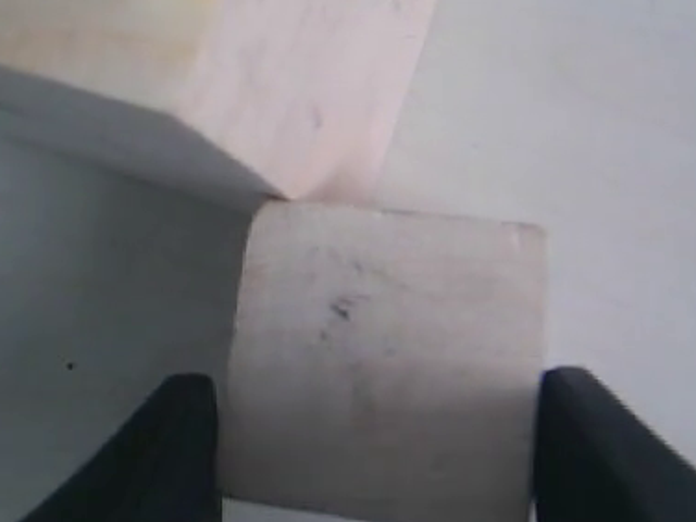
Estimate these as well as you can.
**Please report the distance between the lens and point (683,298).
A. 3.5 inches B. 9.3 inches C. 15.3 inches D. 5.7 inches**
D. 5.7 inches

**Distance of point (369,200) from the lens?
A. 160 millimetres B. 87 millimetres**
A. 160 millimetres

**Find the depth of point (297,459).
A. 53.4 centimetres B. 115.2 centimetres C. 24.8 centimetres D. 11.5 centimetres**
D. 11.5 centimetres

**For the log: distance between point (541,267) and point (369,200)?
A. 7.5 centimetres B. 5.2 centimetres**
B. 5.2 centimetres

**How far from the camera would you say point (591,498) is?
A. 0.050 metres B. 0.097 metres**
B. 0.097 metres

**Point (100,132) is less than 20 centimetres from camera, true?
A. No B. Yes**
B. Yes

